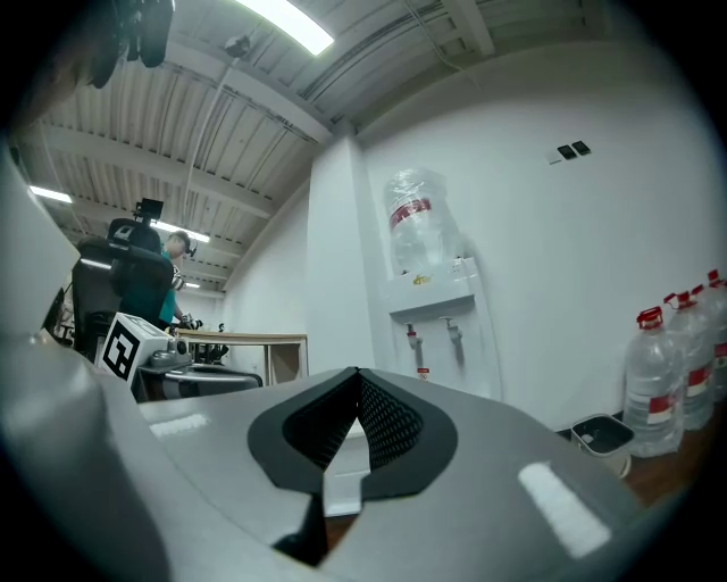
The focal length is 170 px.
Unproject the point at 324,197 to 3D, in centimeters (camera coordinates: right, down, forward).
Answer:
(-30.6, -72.8, 129.3)

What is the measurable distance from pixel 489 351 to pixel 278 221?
9.839ft

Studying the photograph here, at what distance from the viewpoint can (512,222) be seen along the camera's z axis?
0.65 meters

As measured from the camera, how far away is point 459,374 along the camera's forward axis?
1.270 feet

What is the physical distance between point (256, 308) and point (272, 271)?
764mm

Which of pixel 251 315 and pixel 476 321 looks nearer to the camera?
pixel 476 321

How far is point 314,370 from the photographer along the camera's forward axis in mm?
1005

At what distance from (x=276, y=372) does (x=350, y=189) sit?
6.810 feet

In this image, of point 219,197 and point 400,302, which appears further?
point 219,197

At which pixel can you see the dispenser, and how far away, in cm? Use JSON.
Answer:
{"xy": [434, 330], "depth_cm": 45.6}

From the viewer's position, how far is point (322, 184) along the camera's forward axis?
1371 mm

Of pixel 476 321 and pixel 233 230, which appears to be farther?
pixel 233 230

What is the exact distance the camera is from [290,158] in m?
1.96

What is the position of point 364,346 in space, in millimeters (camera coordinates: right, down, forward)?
(11, 287, 798)

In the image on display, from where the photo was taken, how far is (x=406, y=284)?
0.50m

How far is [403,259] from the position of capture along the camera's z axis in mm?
584

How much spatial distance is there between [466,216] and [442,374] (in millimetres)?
807

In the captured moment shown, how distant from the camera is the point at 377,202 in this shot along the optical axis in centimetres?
123.0
